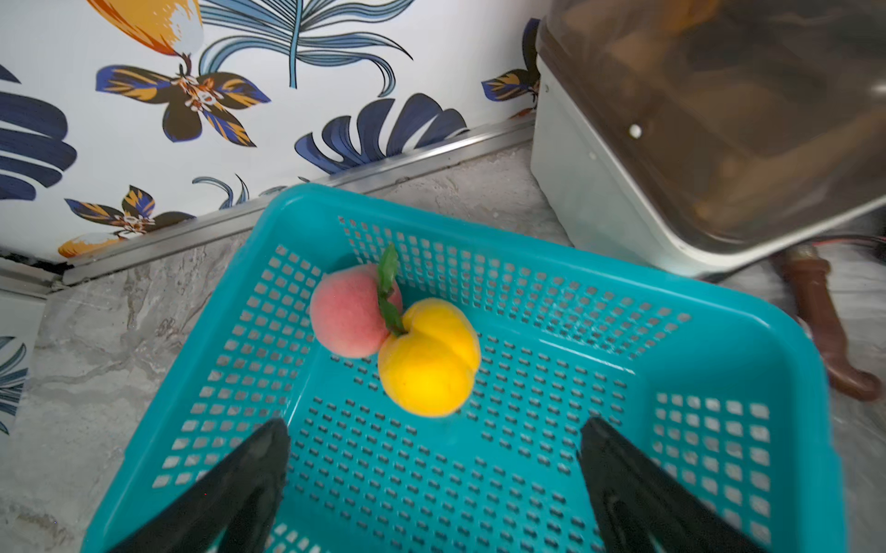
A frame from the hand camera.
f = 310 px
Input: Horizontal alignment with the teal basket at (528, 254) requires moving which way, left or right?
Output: I'd say right.
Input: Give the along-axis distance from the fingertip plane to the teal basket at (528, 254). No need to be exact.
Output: 12 centimeters or so.
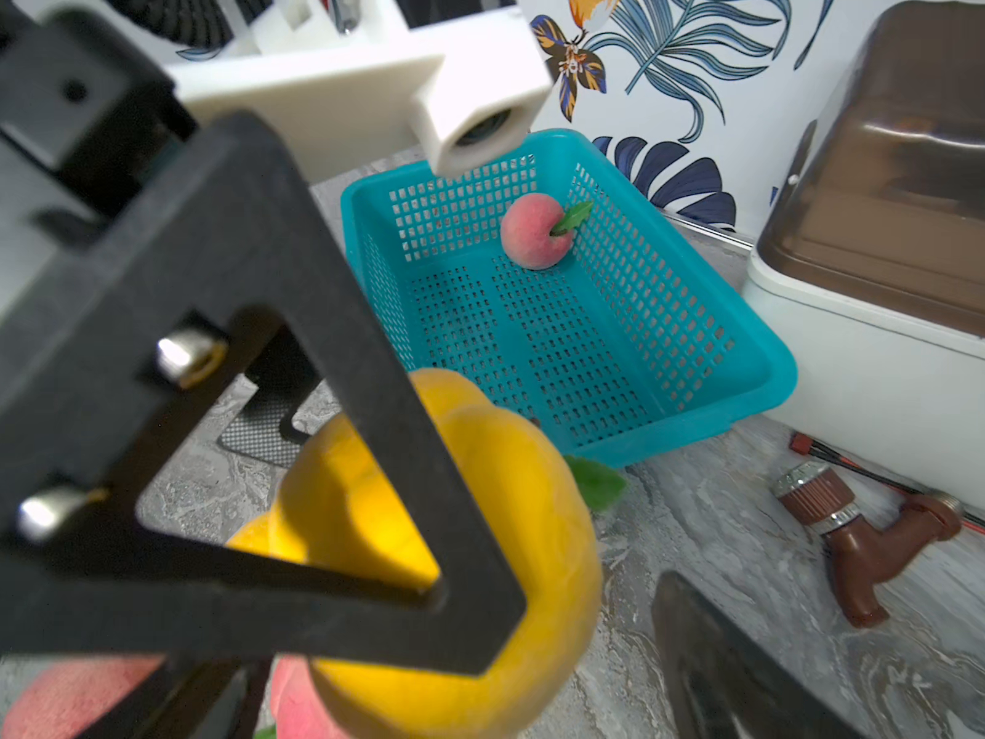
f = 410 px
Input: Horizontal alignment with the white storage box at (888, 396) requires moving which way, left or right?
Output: I'd say right.
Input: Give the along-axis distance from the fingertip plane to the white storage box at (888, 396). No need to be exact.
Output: 16 centimeters or so.
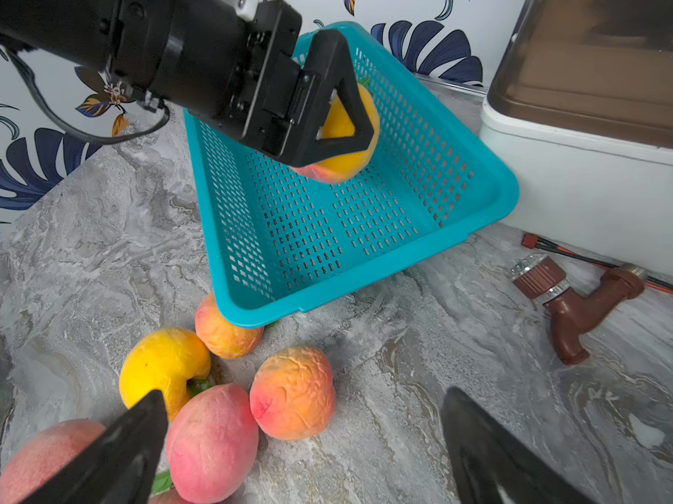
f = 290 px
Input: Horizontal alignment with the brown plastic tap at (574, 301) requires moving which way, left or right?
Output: I'd say right.
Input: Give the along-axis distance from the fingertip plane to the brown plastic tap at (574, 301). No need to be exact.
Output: 14 centimeters or so.
